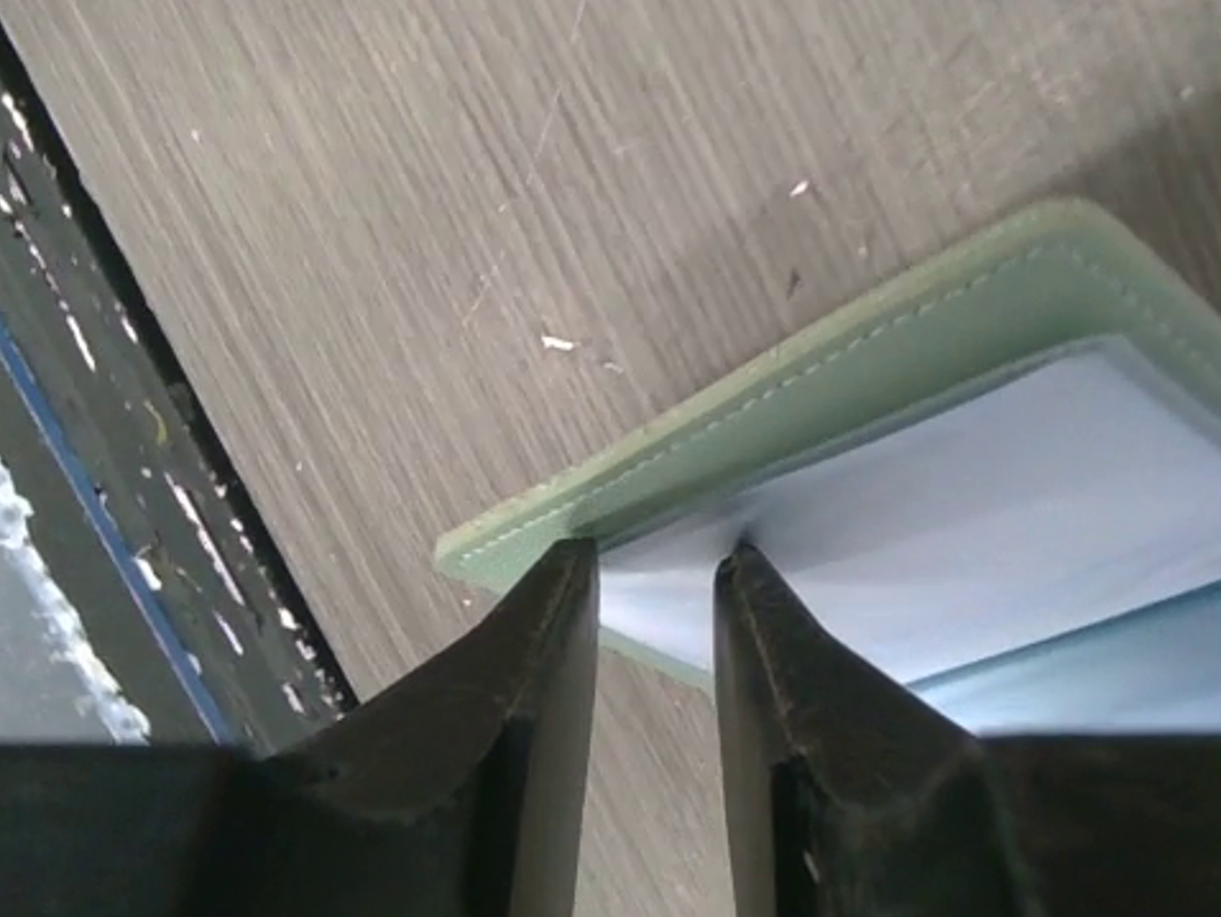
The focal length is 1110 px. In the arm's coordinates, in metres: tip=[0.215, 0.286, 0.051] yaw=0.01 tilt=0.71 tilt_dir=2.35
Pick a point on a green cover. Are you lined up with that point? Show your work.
Green cover: at (1048, 279)
Where the gripper would land if it went straight down: (649, 566)
Offset right in the image: about 0.049 m
Offset up in the image: about 0.049 m
Image right, in the arm's axes = (cos(yaw), sin(yaw)) = (cos(0.01), sin(0.01)) = (1.000, 0.010)
Image up, in the arm's axes = (-sin(yaw), cos(yaw)) = (-0.010, 1.000)
Move = offset right * image right + offset up * image up = 0.049 * (1.000, 0.010) + 0.049 * (-0.010, 1.000) = (0.049, 0.049) m
Goal = tip + move = (0.215, 0.286) + (0.049, 0.049) = (0.264, 0.335) m
Distance to move = sqrt(0.049^2 + 0.049^2) = 0.069 m
Lined up (within 0.02 m)? 0.069 >= 0.02, so no
